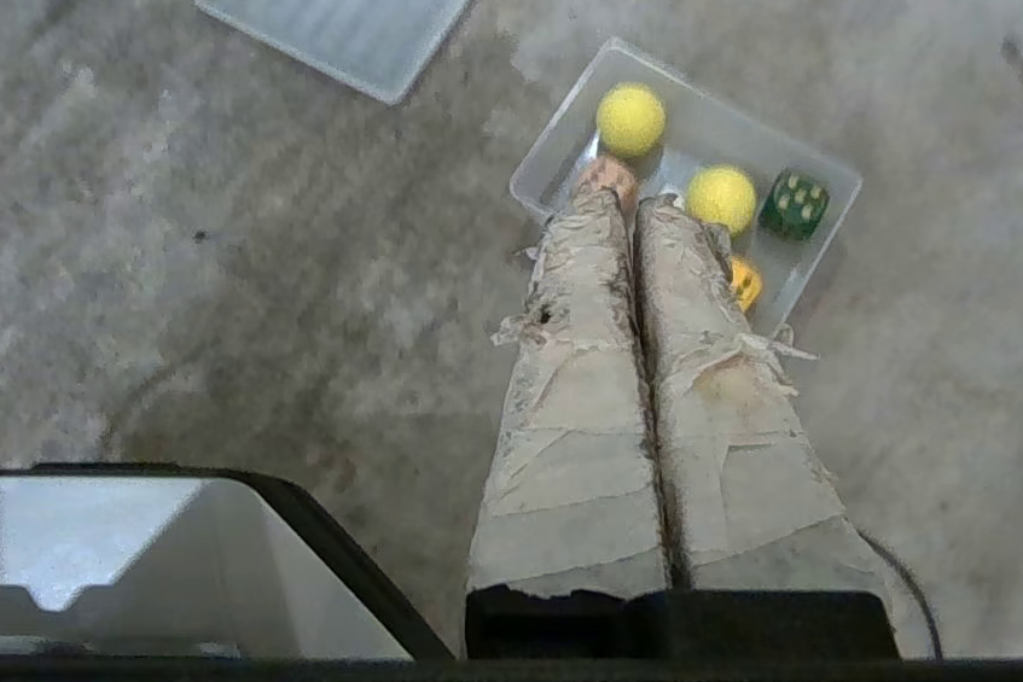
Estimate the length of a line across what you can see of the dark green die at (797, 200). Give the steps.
Physical size ~ 5.6 cm
Edge pixels: (780, 235), (809, 178)
Size in pixels = sqrt((809 - 780)**2 + (235 - 178)**2) = 64 px
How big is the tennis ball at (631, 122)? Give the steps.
Physical size ~ 6.7 cm
Edge pixels: (631, 83), (631, 157)
Size in pixels = 157 - 83 = 74 px
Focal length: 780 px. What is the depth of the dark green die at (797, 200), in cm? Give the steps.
Depth = focal length * physical size / size in pixels = 780 * 5.6 / 64 = 68.2 cm
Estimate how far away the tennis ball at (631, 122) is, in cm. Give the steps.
Depth = focal length * physical size / size in pixels = 780 * 6.7 / 74 = 70.6 cm
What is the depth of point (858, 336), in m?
0.701
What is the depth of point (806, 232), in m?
0.693
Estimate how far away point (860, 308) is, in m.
0.708
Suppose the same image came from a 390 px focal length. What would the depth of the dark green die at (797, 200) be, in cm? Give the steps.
Depth = focal length * physical size / size in pixels = 390 * 5.6 / 64 = 34.1 cm
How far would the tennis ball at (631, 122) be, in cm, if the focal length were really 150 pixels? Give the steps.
Depth = focal length * physical size / size in pixels = 150 * 6.7 / 74 = 13.6 cm
